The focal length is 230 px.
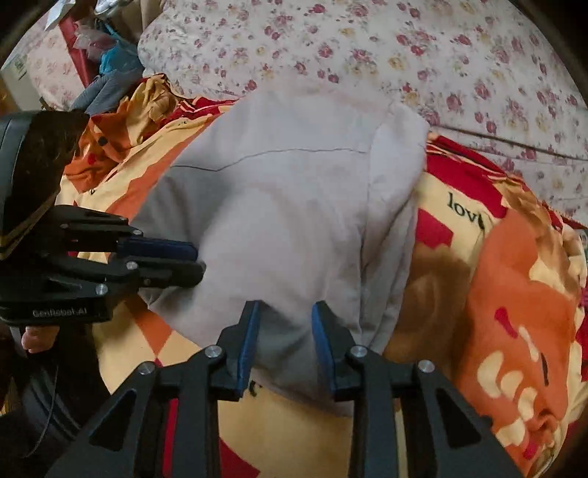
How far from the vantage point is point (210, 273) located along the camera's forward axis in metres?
0.136

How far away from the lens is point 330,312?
0.101 m

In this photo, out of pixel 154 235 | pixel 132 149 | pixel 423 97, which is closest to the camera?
pixel 154 235

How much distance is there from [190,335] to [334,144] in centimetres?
16.5

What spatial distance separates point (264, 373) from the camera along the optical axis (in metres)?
0.111

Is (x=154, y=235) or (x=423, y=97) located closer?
(x=154, y=235)

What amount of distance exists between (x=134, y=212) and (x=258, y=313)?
233mm

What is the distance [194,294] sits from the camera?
13.6cm

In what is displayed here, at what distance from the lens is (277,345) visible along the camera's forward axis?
111 millimetres

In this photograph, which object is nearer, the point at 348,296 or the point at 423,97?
the point at 348,296

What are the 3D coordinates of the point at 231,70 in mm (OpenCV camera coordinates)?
(-112, -385, 356)

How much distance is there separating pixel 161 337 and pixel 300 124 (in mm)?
211

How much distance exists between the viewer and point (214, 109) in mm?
386

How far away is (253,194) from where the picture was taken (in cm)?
14.4

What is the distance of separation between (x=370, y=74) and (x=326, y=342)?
361mm

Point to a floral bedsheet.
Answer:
[404,47]

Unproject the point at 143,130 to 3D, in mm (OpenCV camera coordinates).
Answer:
(-336, -287, 402)

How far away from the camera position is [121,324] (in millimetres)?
168
